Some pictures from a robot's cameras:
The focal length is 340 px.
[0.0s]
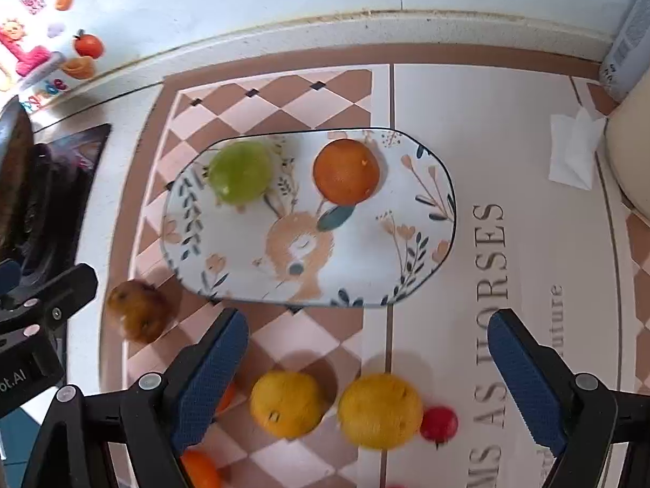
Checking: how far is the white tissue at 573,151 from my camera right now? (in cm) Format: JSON {"answer_cm": 27.7}
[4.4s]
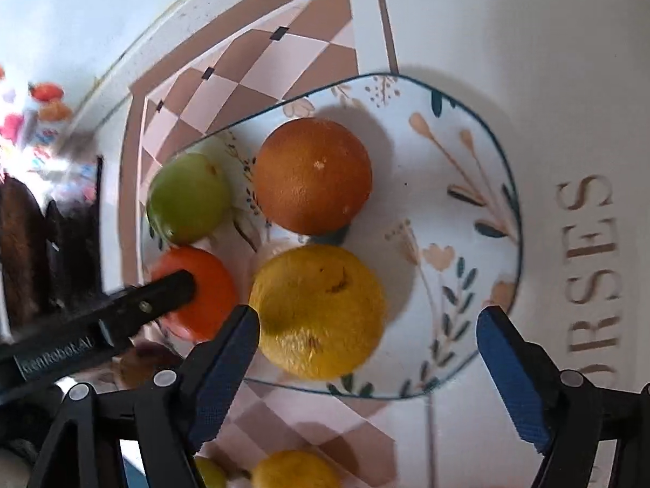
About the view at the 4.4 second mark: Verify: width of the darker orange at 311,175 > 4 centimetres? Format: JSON {"answer": true}
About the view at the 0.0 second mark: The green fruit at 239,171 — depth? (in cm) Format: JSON {"answer_cm": 26.6}
